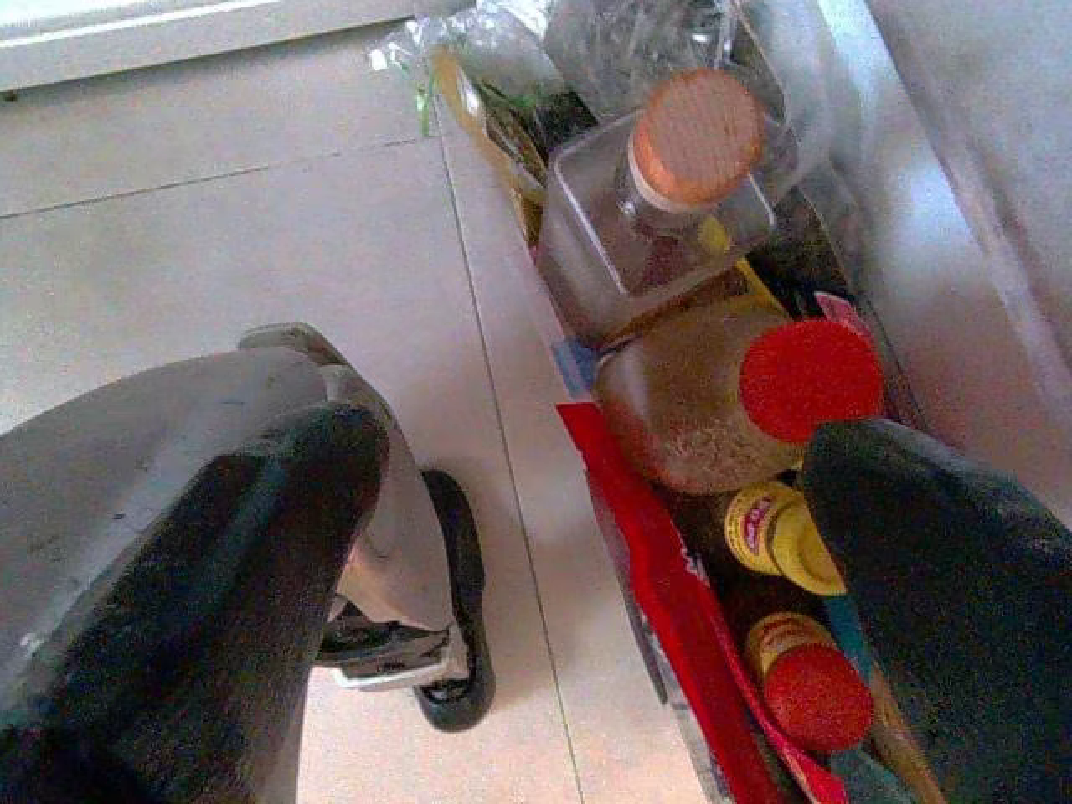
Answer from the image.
The physical width of the brown lid @ column 697, row 134 comes out to 3cm.
